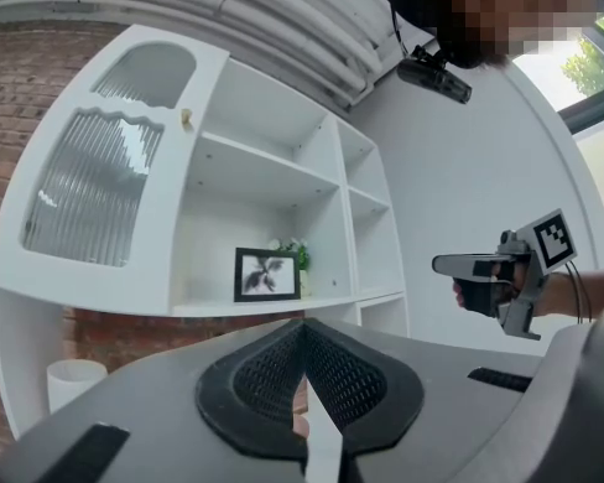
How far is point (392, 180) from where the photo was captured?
1057mm

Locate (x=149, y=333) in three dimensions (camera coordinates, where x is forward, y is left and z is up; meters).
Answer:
(0.406, 0.419, -0.265)

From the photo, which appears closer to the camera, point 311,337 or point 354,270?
point 311,337

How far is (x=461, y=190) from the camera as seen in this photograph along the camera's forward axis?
752 mm

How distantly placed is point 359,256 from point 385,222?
0.606 ft

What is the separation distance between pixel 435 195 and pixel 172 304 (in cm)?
113.9

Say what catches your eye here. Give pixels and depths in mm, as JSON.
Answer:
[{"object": "white shelf", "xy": [219, 310], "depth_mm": 273}]

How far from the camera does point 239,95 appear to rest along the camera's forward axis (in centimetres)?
49.4

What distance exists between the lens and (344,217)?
50.9cm

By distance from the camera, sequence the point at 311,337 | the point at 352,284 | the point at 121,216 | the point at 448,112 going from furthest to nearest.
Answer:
the point at 448,112 → the point at 352,284 → the point at 121,216 → the point at 311,337

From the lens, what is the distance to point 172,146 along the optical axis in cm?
25.0

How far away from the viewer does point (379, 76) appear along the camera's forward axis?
0.974 meters

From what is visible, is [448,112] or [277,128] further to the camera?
[448,112]

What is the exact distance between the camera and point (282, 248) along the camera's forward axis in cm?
55.3

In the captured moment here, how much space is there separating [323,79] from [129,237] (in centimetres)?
134.9

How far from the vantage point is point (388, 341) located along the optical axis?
79mm

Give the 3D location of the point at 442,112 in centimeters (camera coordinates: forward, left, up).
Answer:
(79.2, -82.5, 73.2)

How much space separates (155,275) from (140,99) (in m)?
0.320
